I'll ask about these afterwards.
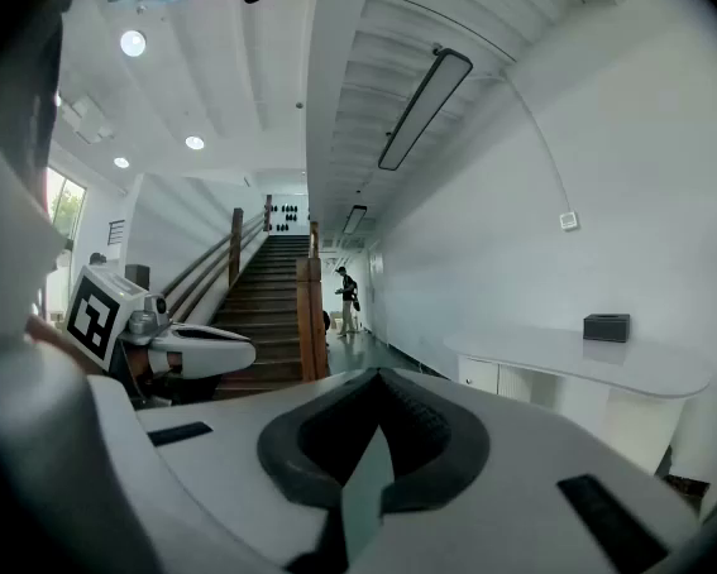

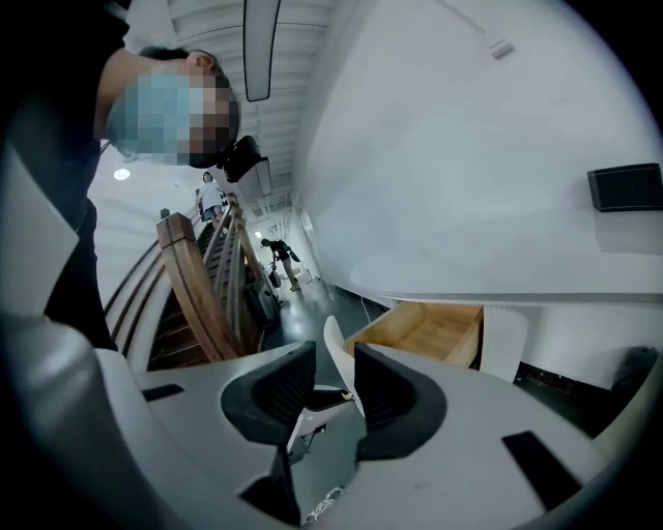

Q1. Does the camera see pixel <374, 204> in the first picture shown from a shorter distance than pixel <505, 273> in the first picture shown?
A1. no

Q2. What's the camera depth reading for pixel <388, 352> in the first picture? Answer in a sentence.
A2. Pixel <388, 352> in the first picture sits 3.43m from the camera.

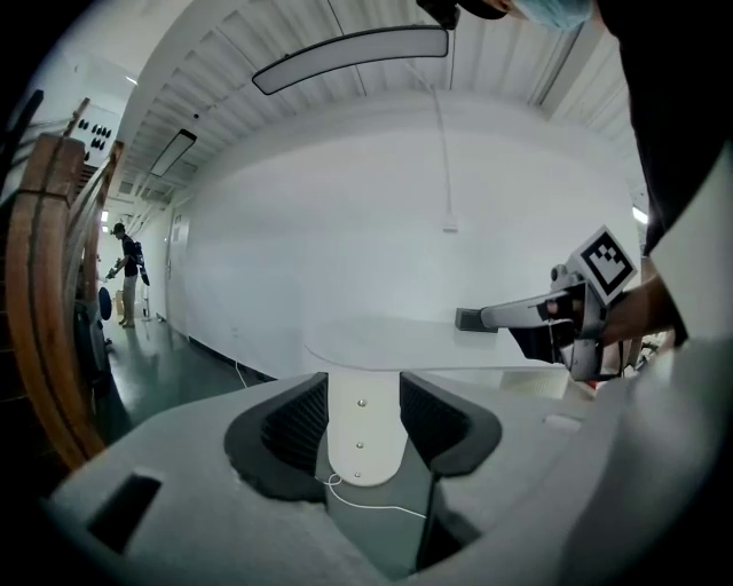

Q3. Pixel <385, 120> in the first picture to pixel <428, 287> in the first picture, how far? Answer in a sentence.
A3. As the crow flies, pixel <385, 120> in the first picture to pixel <428, 287> in the first picture is 1.87m.

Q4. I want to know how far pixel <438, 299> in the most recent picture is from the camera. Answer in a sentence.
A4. The scene depth at pixel <438, 299> in the most recent picture is 0.98m.

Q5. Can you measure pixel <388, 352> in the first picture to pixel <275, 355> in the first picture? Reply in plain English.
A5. Straight-line distance, pixel <388, 352> in the first picture to pixel <275, 355> in the first picture: 2.15m.

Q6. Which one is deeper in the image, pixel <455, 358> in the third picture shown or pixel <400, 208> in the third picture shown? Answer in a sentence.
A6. Of pixel <400, 208> in the third picture shown and pixel <455, 358> in the third picture shown, the more remote from the camera is pixel <400, 208> in the third picture shown.

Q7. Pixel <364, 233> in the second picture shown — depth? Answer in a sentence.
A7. The distance between the lens and pixel <364, 233> in the second picture shown is 1.44m.

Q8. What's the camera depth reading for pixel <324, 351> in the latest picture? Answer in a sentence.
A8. Looking through the camera, pixel <324, 351> in the latest picture is about 0.51m away.

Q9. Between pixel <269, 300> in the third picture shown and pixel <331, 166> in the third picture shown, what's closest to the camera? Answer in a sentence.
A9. The nearer to the camera, of pixel <269, 300> in the third picture shown and pixel <331, 166> in the third picture shown, is pixel <331, 166> in the third picture shown.

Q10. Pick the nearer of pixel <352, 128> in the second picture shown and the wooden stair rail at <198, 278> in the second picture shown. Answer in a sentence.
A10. Between pixel <352, 128> in the second picture shown and the wooden stair rail at <198, 278> in the second picture shown, the one that comes first in depth is the wooden stair rail at <198, 278> in the second picture shown.

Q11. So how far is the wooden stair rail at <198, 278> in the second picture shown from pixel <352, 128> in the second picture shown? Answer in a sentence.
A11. The real-world distance between the wooden stair rail at <198, 278> in the second picture shown and pixel <352, 128> in the second picture shown is approximately 1.43m.

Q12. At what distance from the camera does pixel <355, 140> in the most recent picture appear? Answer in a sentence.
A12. Pixel <355, 140> in the most recent picture lies at roughly 1.07m from the camera.

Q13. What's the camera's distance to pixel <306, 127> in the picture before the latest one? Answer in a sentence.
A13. Along the camera's viewing axis, pixel <306, 127> in the picture before the latest one is 1.60m out.

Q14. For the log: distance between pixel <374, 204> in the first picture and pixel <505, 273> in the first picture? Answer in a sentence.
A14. As the crow flies, pixel <374, 204> in the first picture to pixel <505, 273> in the first picture is 2.64m.

